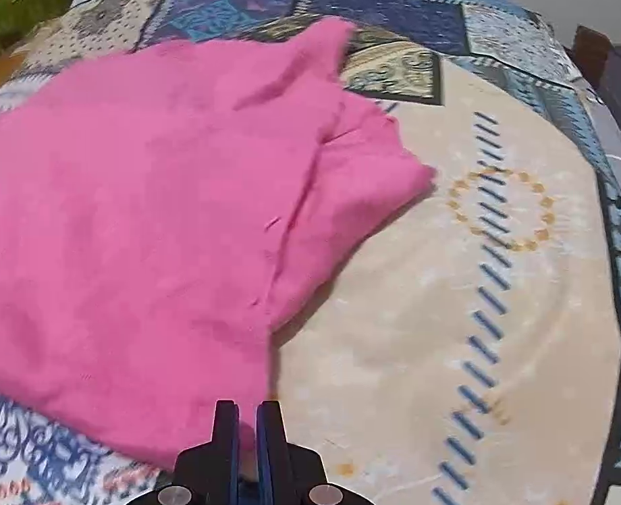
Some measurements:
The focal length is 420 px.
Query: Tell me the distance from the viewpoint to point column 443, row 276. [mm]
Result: That's 168 millimetres.
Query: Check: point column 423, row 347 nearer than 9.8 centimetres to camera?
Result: nope
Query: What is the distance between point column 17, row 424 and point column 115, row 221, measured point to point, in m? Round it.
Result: I'd say 0.10 metres.
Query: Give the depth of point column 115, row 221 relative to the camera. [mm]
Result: Close to 175 millimetres.
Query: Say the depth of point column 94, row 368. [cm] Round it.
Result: I'd estimate 14 centimetres.
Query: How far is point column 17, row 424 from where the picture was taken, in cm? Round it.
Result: It's roughly 12 centimetres from the lens.
